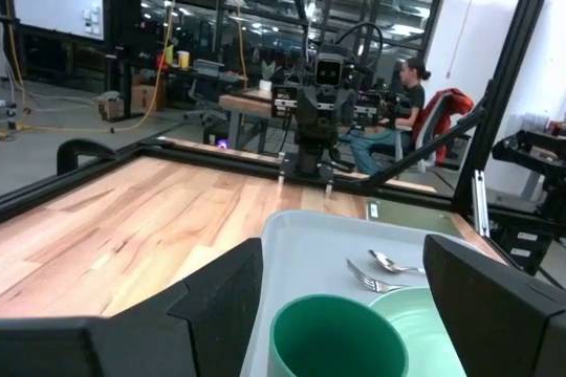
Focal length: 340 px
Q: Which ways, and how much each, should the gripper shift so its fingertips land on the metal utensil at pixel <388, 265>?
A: right 0.099 m; down 0.210 m; forward 0.326 m
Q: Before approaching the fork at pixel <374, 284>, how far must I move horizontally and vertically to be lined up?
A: right 0.071 m; down 0.209 m
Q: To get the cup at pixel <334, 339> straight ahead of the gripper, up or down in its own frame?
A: down
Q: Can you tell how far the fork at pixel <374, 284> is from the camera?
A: 0.442 m
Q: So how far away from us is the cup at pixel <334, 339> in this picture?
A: 0.231 m
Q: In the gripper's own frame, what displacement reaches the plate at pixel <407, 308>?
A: right 0.095 m; down 0.194 m; forward 0.213 m
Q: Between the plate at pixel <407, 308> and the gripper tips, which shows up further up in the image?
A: the gripper tips
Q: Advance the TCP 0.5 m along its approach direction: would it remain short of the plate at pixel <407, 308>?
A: no
